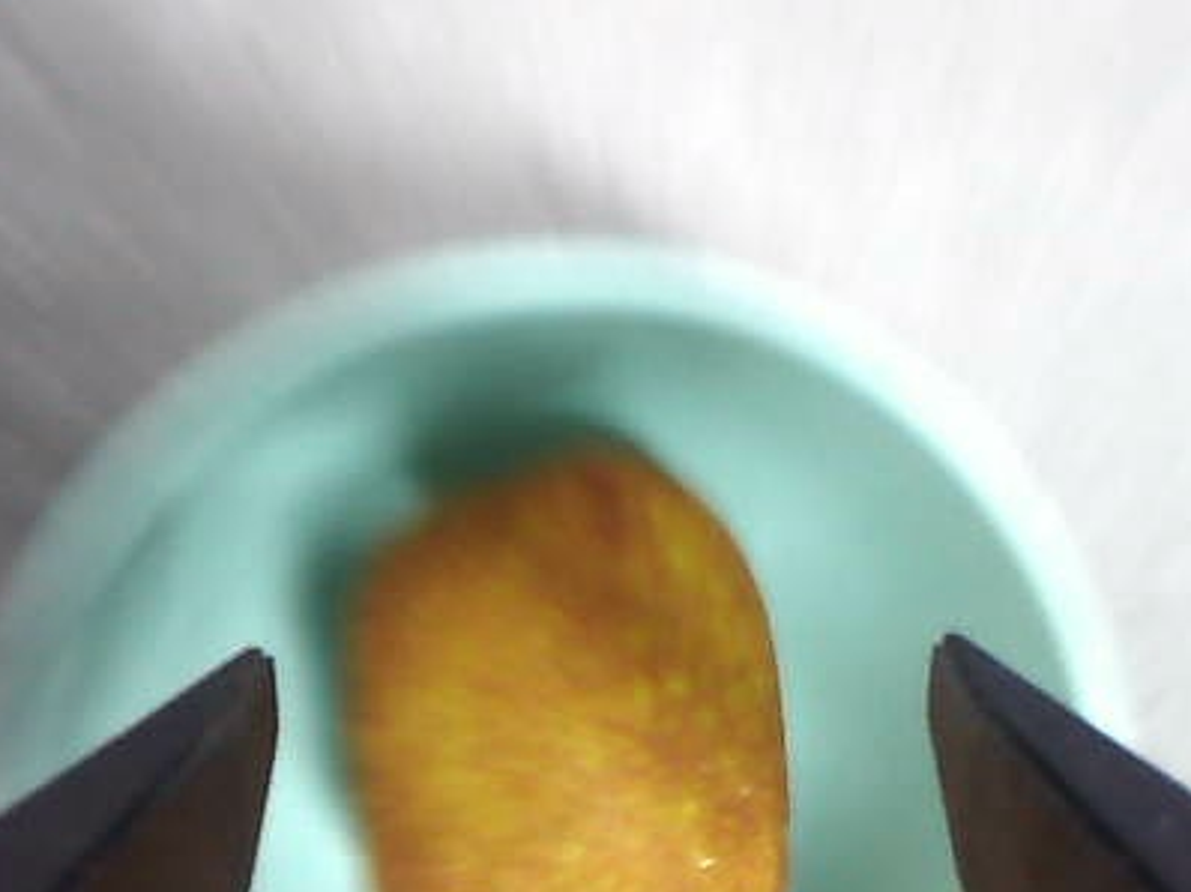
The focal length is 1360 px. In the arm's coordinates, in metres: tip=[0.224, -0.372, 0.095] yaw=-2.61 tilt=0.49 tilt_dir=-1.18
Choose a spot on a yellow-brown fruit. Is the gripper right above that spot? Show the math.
Yellow-brown fruit: at (570, 746)
Going straight down, the gripper lands at: (598, 650)
Offset right in the image ≈ -0.002 m
Offset up in the image ≈ -0.010 m
Image right, in the arm's axes = (cos(yaw), sin(yaw)) = (cos(-2.61), sin(-2.61)) = (-0.862, -0.507)
Image up, in the arm's axes = (-sin(yaw), cos(yaw)) = (0.507, -0.862)
Move = offset right * image right + offset up * image up = -0.002 * (-0.862, -0.507) + (-0.010) * (0.507, -0.862) = (-0.003, 0.010) m
Goal = tip + move = (0.224, -0.372) + (-0.003, 0.010) = (0.221, -0.362) m
Distance to move = sqrt((-0.003)^2 + 0.010^2) = 0.010 m
Lined up (within 0.02 m)? 0.010 < 0.02, so yes
